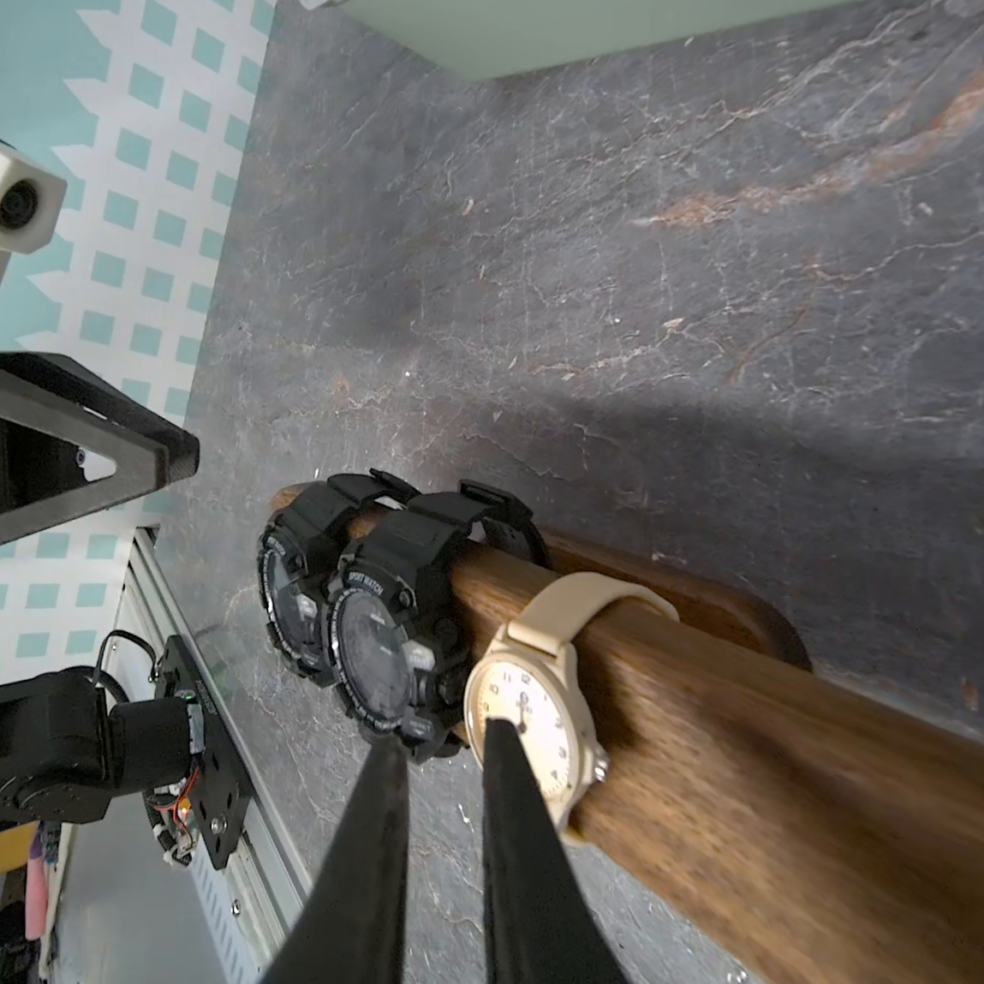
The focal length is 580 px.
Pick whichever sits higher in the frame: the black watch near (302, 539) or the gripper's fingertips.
the black watch near (302, 539)
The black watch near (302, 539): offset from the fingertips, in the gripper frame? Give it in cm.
4.6 to the left, 2.3 down, 9.8 forward
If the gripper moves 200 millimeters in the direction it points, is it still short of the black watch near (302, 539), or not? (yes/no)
no
